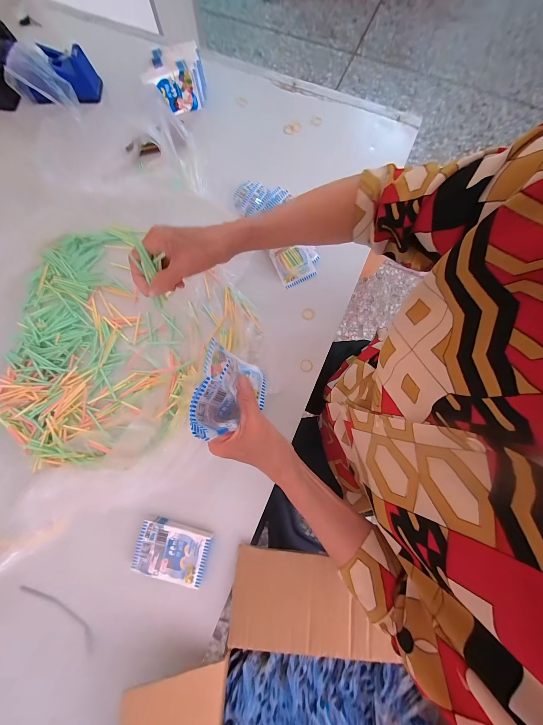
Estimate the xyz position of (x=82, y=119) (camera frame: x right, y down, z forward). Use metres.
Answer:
(-0.368, -0.472, 0.496)

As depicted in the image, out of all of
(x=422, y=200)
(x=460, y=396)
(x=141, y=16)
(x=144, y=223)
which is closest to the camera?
(x=460, y=396)

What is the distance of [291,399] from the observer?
428 millimetres

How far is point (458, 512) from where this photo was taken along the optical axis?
0.645ft

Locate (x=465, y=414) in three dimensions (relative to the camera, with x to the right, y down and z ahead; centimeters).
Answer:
(15.5, 4.1, 20.4)

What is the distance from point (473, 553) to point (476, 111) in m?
2.44

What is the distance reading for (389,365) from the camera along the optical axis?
0.28 m

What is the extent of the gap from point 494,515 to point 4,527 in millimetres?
564

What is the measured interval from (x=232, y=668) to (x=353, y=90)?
2638 millimetres

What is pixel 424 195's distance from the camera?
0.829ft

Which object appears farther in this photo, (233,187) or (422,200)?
(233,187)

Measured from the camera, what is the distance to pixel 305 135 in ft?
2.12

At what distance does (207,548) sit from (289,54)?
8.791ft

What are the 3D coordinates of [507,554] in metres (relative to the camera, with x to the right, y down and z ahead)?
(0.154, 0.125, 0.166)

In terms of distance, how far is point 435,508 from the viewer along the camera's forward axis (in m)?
0.21

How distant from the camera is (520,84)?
5.425 ft

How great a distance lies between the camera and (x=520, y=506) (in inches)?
6.59

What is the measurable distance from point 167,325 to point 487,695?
0.51 meters

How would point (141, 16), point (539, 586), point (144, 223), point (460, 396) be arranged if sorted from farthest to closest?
point (141, 16) > point (144, 223) > point (460, 396) > point (539, 586)

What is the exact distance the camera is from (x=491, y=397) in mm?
193

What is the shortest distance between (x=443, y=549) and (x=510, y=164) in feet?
0.98

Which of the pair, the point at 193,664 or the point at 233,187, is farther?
the point at 233,187

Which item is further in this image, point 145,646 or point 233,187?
point 233,187
